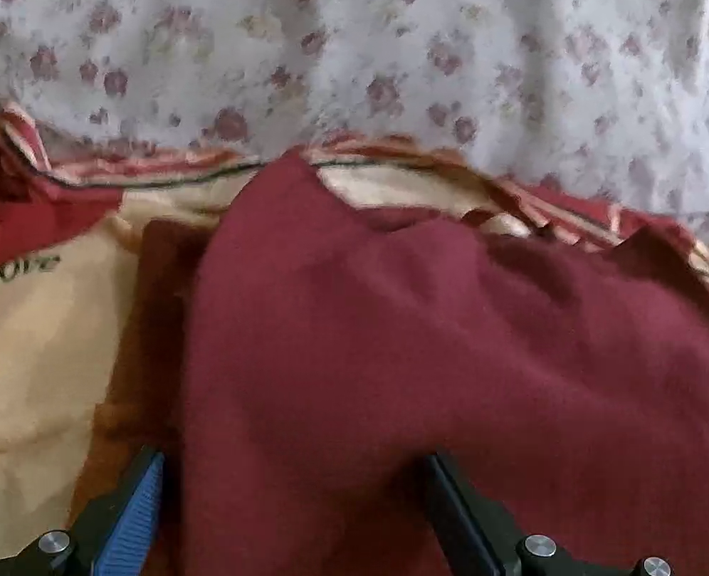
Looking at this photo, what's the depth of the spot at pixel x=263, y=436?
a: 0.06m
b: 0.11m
b
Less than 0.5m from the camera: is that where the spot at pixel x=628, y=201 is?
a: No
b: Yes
b
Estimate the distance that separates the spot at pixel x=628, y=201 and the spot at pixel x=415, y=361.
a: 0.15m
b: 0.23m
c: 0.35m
c
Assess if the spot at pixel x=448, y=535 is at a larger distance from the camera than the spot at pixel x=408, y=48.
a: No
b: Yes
a
